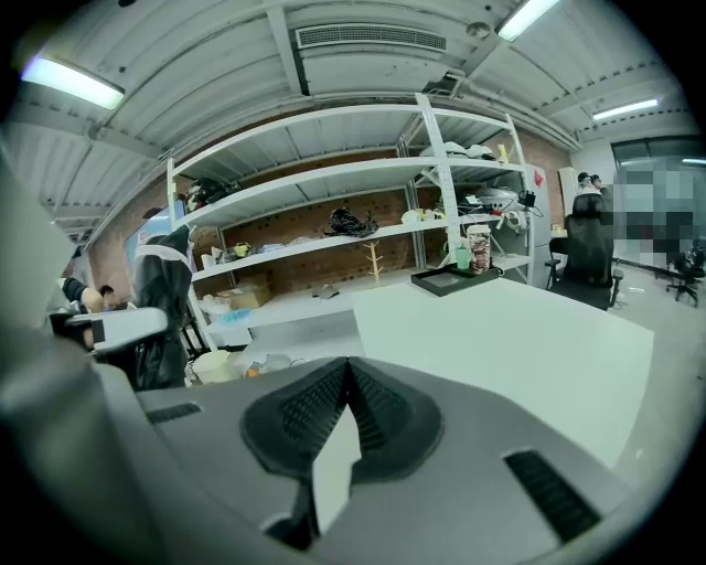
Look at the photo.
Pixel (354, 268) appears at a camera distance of 1.71 m.
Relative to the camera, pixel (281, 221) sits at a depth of 1.55 m.
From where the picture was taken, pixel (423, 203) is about 1.61 m away.
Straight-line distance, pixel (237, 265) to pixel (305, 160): 1.17 m.
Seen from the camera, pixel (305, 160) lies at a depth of 1.39 m.
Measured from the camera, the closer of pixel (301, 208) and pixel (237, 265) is pixel (237, 265).
